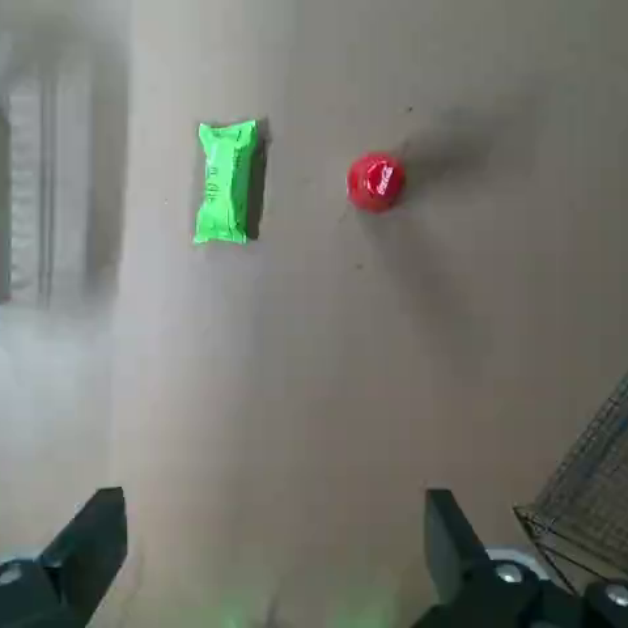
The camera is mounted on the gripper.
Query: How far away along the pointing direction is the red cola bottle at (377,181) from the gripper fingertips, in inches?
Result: That'd be 8.7 inches.
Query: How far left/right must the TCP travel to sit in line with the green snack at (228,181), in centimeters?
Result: 7.2 centimeters to the left.
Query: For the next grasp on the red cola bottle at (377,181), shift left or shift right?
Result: Right!
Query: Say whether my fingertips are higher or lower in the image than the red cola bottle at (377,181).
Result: In the image, the fingertips appear lower than the red cola bottle at (377,181).
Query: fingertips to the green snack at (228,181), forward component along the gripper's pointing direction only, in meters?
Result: Approximately 0.372 meters.
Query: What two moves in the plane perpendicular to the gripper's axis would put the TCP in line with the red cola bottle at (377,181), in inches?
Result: Move 2.3 inches to the right and 5.0 inches up.
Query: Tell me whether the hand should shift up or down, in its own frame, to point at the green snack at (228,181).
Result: To aim directly at the green snack at (228,181), the end effector must shift, in its own frame, up.
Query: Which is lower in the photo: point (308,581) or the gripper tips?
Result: In the photo, point (308,581) appears lower than the gripper tips.
